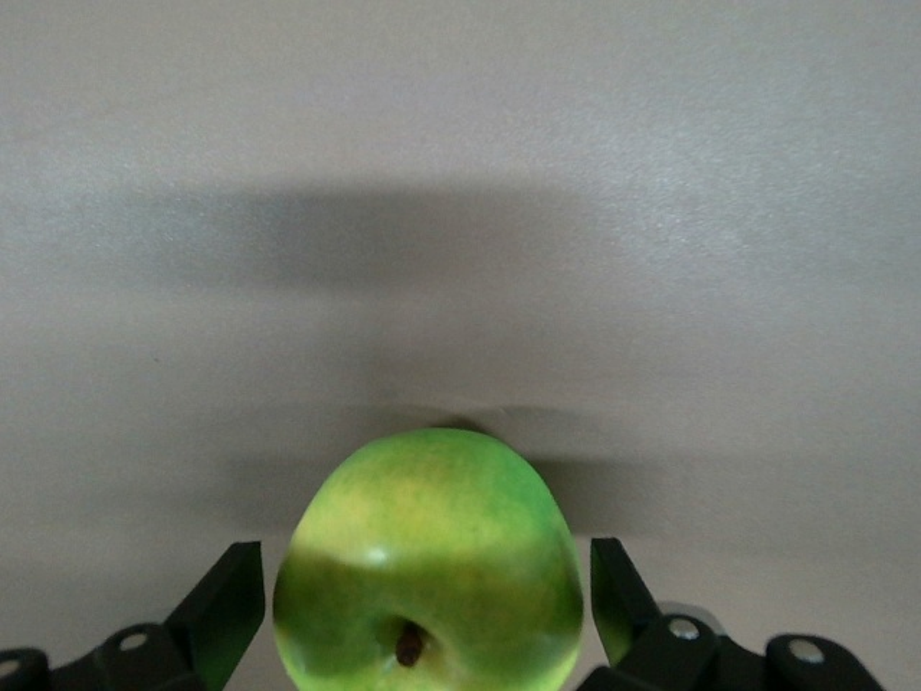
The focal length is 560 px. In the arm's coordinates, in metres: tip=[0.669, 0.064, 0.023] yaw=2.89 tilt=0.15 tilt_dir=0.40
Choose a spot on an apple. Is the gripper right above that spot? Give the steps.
Apple: pixel (429, 569)
Spot straight below the gripper: (427, 550)
Gap right in the image: about 0.007 m
Gap up in the image: about 0.019 m, ignoring height (the point only appears below the landing spot because of the viewpoint)
Image right, in the arm's axes = (cos(yaw), sin(yaw)) = (cos(2.89), sin(2.89)) = (-0.969, 0.249)
Image up, in the arm's axes = (-sin(yaw), cos(yaw)) = (-0.249, -0.969)
Move = gap right * image right + gap up * image up = 0.007 * (-0.969, 0.249) + 0.019 * (-0.249, -0.969) = (-0.012, -0.017) m
New position = tip + move = (0.669, 0.064) + (-0.012, -0.017) = (0.657, 0.047) m
Distance to move = sqrt((-0.012)^2 + (-0.017)^2) = 0.021 m
Lined up (within 0.02 m)? 0.021 >= 0.02, so no
